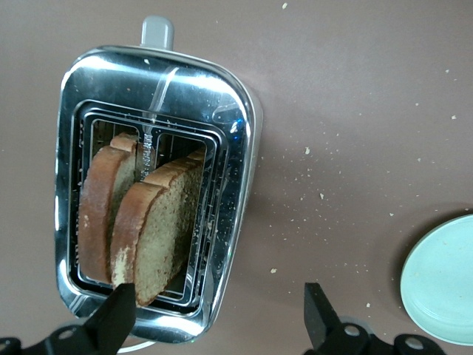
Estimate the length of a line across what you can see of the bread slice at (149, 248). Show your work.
Real span ≈ 10.4 cm
Opposite edges: (140, 305), (164, 165)
Span in pixels = √((164 − 140)² + (305 − 165)²) = 142 px
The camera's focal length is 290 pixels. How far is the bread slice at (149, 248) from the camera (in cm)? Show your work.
Depth = focal length × real span ÷ span in pixels = 290 × 10.4 ÷ 142 = 21.2 cm
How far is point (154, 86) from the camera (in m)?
0.20
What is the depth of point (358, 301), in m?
0.42
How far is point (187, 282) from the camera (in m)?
0.24
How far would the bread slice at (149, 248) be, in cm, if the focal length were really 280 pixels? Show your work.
Depth = focal length × real span ÷ span in pixels = 280 × 10.4 ÷ 142 = 20.5 cm
